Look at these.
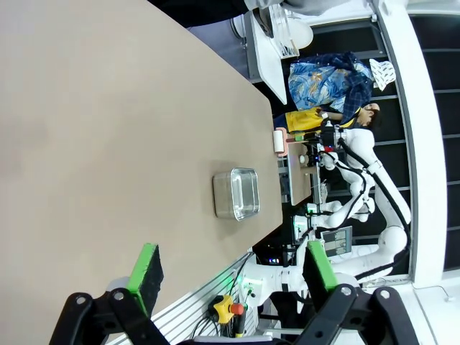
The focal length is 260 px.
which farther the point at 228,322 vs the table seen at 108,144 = point at 228,322
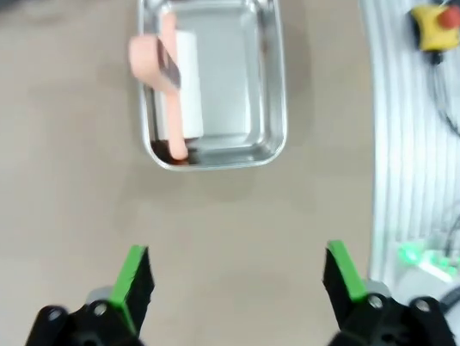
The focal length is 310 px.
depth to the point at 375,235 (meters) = 0.52
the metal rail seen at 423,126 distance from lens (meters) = 0.49
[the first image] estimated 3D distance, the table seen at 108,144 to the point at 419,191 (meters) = 4.57
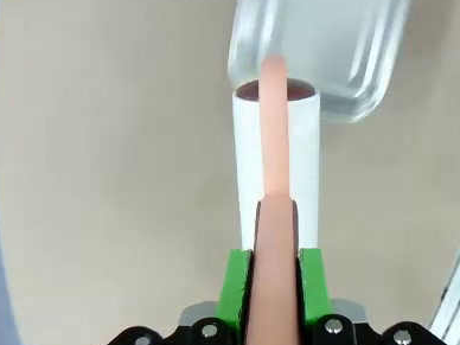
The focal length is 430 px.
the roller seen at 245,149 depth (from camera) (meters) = 0.20
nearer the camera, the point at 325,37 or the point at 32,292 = point at 325,37
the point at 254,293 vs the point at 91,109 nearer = point at 254,293
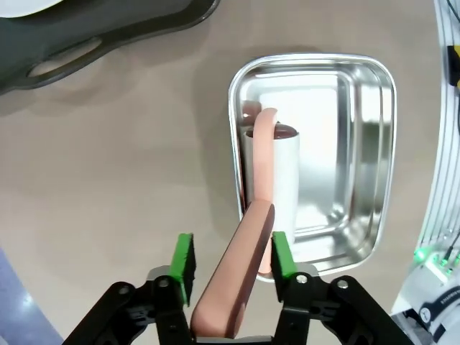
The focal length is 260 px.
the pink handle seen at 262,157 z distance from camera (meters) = 0.17
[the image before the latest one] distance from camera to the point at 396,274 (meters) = 0.42
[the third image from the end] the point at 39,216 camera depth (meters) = 0.33
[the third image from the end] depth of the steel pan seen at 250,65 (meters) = 0.32
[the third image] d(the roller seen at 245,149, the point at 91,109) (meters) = 0.32
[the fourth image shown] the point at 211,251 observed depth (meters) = 0.27
